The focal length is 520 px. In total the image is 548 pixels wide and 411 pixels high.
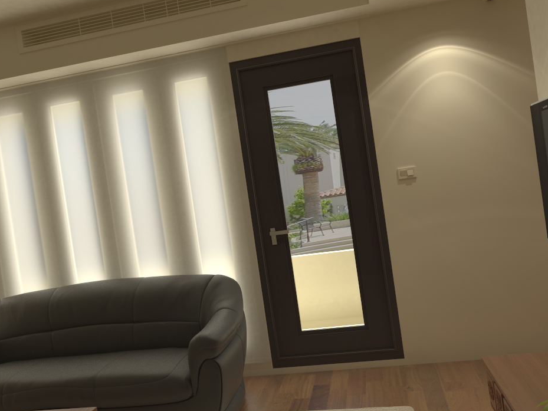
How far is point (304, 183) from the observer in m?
4.06

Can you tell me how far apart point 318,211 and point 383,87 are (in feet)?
3.44

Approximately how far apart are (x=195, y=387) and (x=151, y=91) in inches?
90.5

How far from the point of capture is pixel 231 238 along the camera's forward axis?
4103 millimetres

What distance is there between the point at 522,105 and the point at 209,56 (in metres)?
2.32

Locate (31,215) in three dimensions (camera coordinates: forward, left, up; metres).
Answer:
(4.40, 2.05, -0.08)

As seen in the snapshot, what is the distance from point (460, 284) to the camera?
3.85 metres

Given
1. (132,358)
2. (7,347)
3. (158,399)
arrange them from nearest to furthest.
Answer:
(158,399), (132,358), (7,347)

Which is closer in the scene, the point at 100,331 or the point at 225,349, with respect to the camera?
the point at 225,349

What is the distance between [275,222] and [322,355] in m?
1.09

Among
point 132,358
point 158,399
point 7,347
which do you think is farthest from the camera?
point 7,347

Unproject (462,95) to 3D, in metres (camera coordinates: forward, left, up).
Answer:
(3.76, -1.35, 0.79)

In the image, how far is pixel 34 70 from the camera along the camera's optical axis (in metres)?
4.01

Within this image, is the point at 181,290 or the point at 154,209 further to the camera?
the point at 154,209

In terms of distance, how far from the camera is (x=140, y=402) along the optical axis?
125 inches

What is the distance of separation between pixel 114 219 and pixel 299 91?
181cm

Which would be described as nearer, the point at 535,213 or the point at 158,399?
the point at 158,399

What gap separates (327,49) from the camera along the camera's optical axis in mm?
3912

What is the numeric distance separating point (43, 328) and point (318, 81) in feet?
9.20

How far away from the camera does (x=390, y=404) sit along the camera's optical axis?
3.31 meters

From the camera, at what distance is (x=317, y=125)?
4010 mm

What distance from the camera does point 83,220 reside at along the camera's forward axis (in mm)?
4316

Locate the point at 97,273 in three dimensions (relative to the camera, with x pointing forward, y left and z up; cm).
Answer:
(432, 146, -56)
